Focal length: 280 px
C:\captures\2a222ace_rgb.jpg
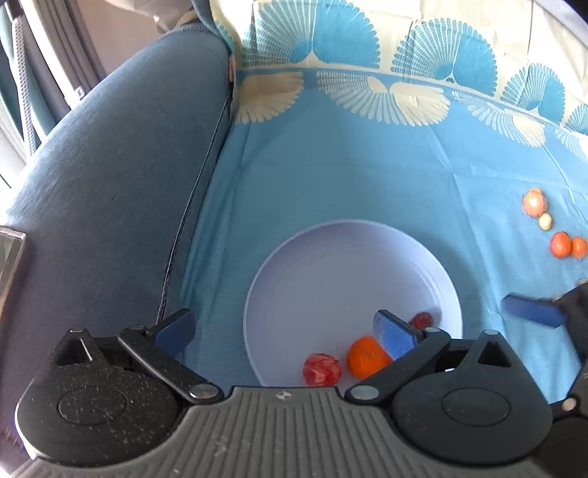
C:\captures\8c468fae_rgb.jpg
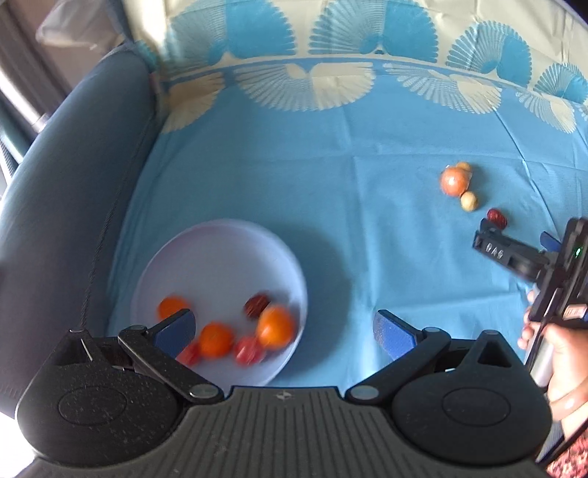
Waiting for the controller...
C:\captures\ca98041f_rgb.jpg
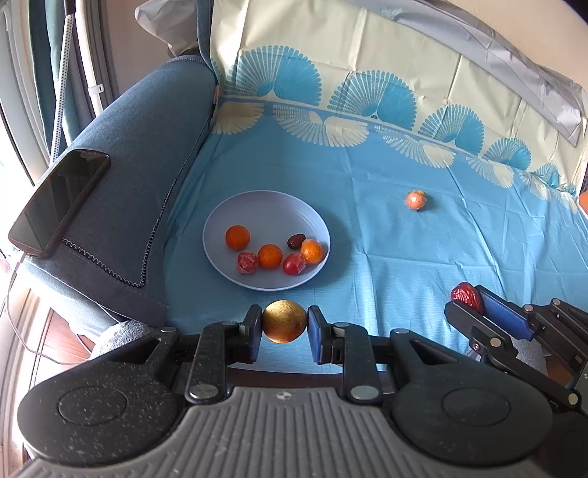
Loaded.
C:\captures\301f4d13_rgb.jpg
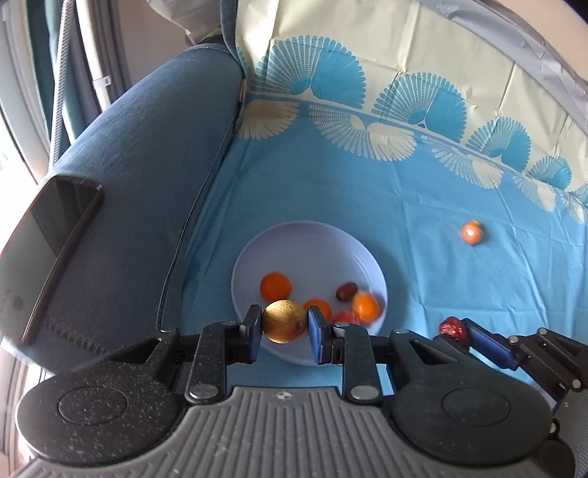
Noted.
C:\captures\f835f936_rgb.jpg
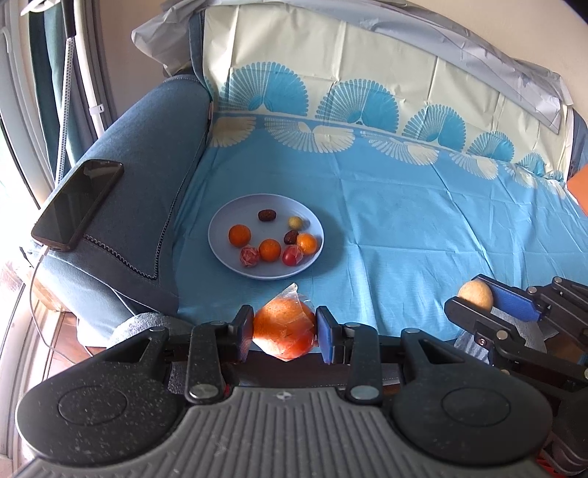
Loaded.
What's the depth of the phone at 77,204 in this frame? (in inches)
about 10.7 inches
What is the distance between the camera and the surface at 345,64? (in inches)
about 25.8 inches
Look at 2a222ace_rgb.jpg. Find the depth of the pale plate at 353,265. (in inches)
about 10.3 inches
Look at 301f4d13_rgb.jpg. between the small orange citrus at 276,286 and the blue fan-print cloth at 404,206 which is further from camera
the blue fan-print cloth
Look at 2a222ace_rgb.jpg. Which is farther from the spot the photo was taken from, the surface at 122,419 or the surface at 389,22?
the surface at 389,22
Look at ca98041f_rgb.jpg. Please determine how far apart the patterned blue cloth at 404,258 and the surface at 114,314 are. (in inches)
about 17.9 inches
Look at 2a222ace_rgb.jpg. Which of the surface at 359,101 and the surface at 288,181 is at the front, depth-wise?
the surface at 288,181
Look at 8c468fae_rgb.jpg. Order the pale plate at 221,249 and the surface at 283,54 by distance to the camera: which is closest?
the pale plate at 221,249
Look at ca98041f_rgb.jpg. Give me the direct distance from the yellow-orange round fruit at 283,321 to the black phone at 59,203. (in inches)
about 11.3 inches
